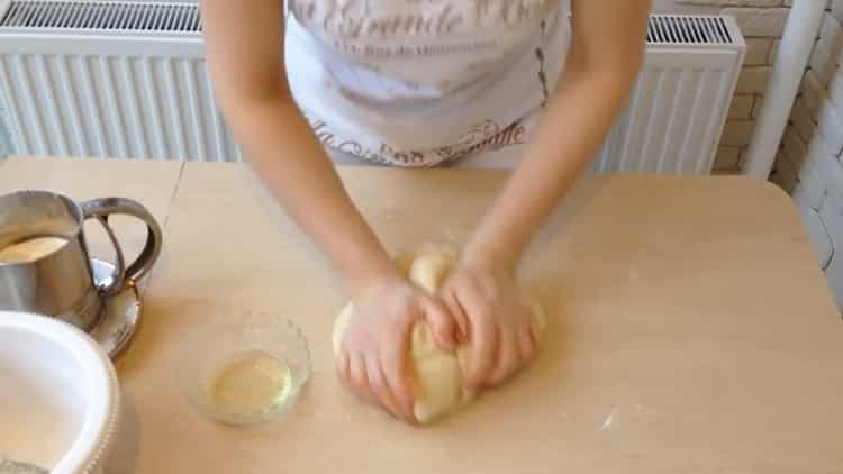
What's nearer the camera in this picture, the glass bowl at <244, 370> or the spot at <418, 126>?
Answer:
The glass bowl at <244, 370>.
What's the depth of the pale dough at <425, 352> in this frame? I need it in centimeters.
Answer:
About 138.5 centimeters.
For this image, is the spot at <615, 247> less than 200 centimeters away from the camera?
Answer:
Yep.
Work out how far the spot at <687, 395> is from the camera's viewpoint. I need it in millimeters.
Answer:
About 1405 millimeters.
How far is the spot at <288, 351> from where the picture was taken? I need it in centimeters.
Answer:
About 144.6 centimeters.
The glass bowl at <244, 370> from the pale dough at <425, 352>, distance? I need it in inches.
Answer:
About 7.9 inches.
